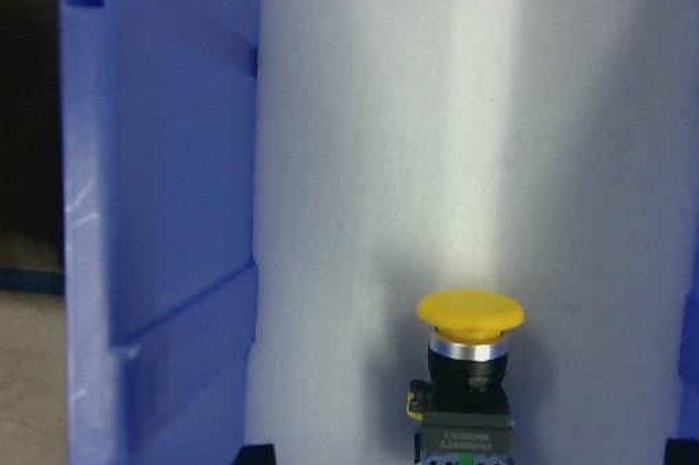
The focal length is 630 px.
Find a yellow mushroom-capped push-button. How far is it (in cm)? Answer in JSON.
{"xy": [464, 316], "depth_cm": 22.5}
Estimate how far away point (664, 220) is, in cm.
24.8
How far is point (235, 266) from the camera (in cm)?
23.2
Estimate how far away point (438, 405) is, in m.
0.228
